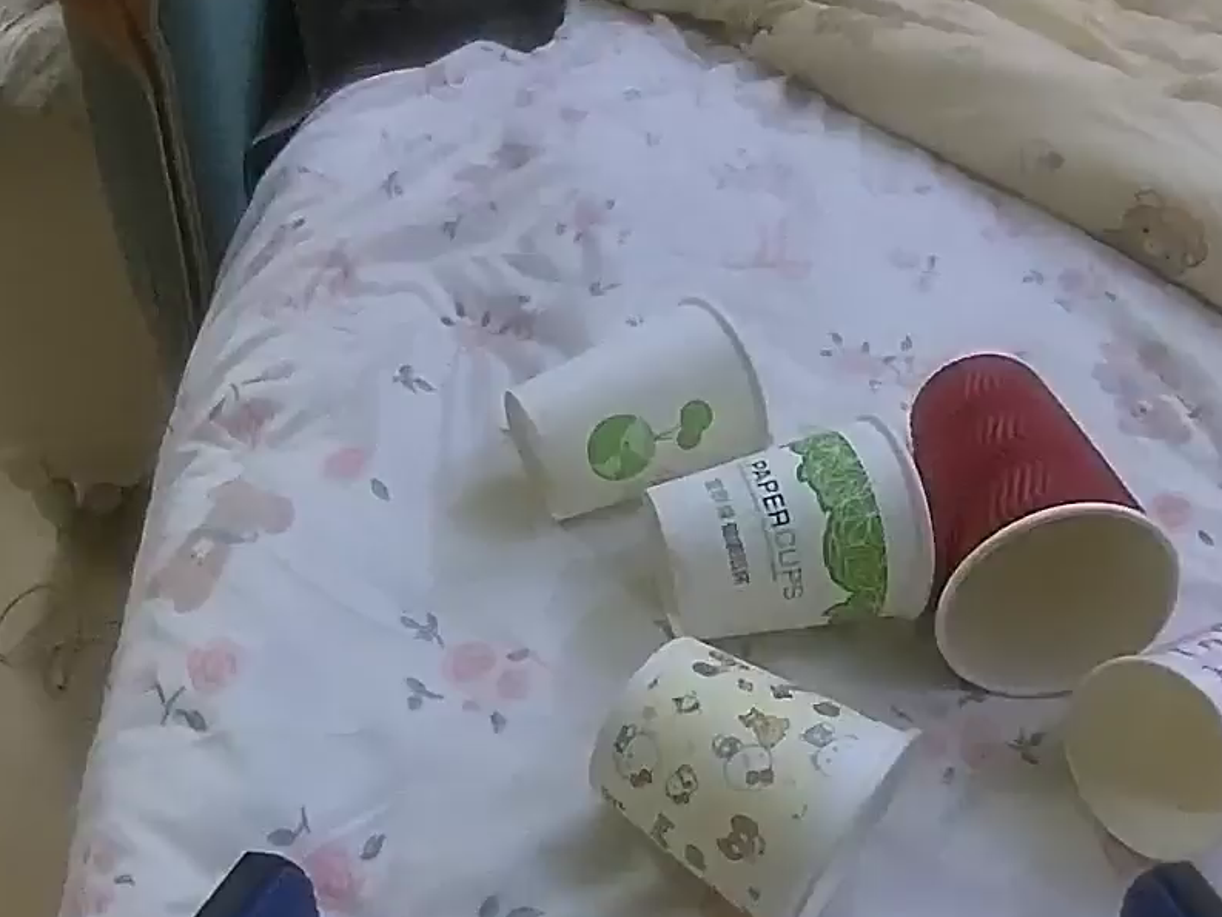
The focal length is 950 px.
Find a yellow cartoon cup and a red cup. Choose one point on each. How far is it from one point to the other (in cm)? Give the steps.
Yellow cartoon cup: pixel (749, 783), depth ≈ 22.9 cm
Red cup: pixel (1030, 513), depth ≈ 28.6 cm
Gap in the image plane ≈ 11.5 cm
Depth gap = 28.6 − 22.9 = 5.7 cm
Distance = √(gap in the image plane² + depth gap²) = √(11.5² + 5.7²) = 12.8 cm
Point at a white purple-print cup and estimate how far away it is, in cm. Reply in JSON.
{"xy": [1204, 729], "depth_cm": 25.4}
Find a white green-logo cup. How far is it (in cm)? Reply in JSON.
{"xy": [641, 432], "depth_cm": 32.9}
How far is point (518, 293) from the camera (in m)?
0.453
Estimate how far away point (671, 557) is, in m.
0.291
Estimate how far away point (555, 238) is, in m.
0.481
